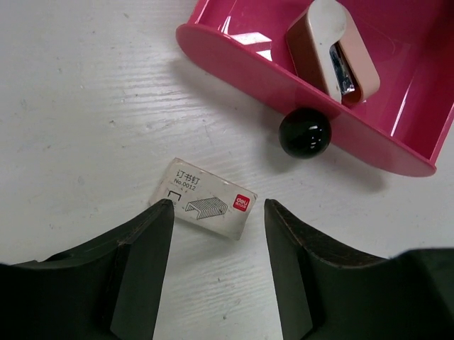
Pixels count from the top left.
I'd like to know the width of the small staple box at pixel (207, 207). In cm, please.

The small staple box at pixel (207, 207) is roughly 3.1 cm across.

Length of the small staple box at pixel (207, 207) (longest side)? In cm, please.

Tip to tip, the small staple box at pixel (207, 207) measures about 5.6 cm.

how far away is the stapler at pixel (333, 50) from the camera in this shot
In cm, please.

From the viewpoint of this photo, the stapler at pixel (333, 50) is 16.2 cm away.

Estimate how far from the lens the small staple box at pixel (207, 207) is. In cm, please.

The distance from the camera to the small staple box at pixel (207, 207) comes out to 16.8 cm.

Could you estimate how far the desk at pixel (84, 106) is from the camera? In cm, please.

The z-distance from the camera to the desk at pixel (84, 106) is 15.4 cm.

